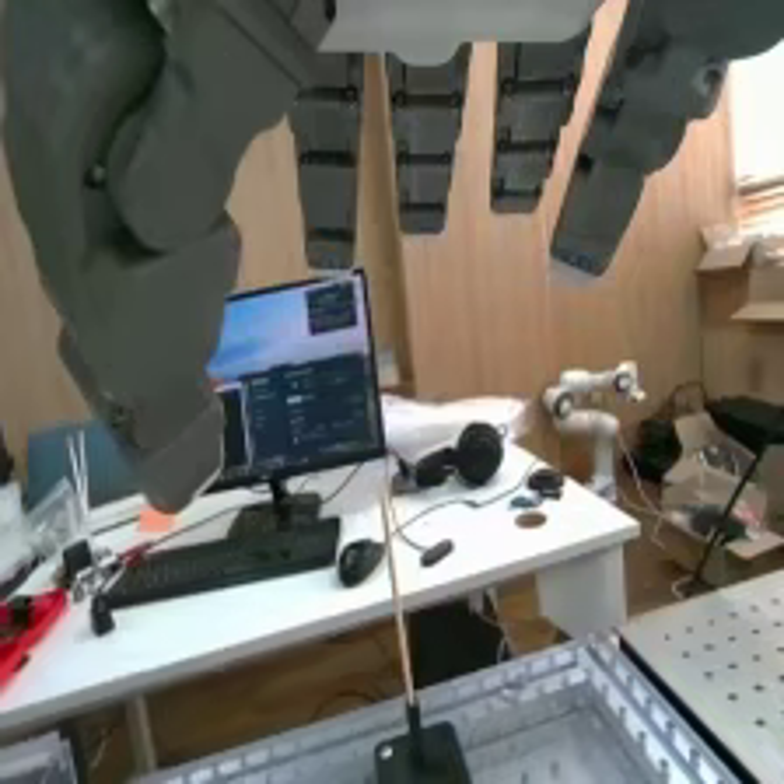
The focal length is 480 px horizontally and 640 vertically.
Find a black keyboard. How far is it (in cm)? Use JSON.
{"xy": [229, 561], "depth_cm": 93.1}
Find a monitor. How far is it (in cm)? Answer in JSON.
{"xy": [292, 369], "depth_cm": 108.1}
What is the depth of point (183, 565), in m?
0.944
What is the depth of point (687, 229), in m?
2.981
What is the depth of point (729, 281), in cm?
285.8
